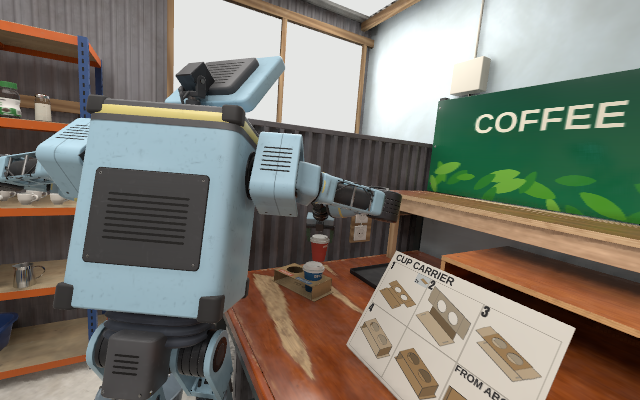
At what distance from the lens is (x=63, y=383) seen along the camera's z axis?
1539 mm

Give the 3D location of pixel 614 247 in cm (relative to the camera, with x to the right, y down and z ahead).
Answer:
(82.9, 13.4, 80.7)

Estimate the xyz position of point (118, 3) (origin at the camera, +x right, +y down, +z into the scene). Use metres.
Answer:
(-1.296, -1.263, 1.844)

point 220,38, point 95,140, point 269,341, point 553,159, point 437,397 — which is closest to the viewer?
point 437,397

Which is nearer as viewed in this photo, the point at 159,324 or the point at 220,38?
the point at 159,324

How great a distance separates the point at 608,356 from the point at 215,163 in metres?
1.232

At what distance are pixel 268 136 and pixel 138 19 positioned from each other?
1.924 meters

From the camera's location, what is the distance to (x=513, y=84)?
1683 millimetres

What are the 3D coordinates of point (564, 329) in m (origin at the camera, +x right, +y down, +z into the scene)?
(0.417, 0.221, 0.490)

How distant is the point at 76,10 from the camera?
5.753 feet

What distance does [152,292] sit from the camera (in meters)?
0.581

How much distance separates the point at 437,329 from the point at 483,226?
2.122 ft

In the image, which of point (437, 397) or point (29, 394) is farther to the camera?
point (29, 394)

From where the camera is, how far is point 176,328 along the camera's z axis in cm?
62.7

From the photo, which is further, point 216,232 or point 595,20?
point 595,20

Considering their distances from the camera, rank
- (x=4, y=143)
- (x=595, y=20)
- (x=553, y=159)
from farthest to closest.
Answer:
1. (x=4, y=143)
2. (x=595, y=20)
3. (x=553, y=159)

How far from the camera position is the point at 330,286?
1127 millimetres

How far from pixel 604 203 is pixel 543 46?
3.164ft

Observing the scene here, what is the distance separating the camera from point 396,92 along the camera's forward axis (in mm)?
2507

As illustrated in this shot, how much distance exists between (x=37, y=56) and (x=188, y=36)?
0.860m

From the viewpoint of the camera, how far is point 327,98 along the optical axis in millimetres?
2641

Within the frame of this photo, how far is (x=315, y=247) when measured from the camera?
1.211m

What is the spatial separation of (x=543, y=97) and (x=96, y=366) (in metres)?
1.832
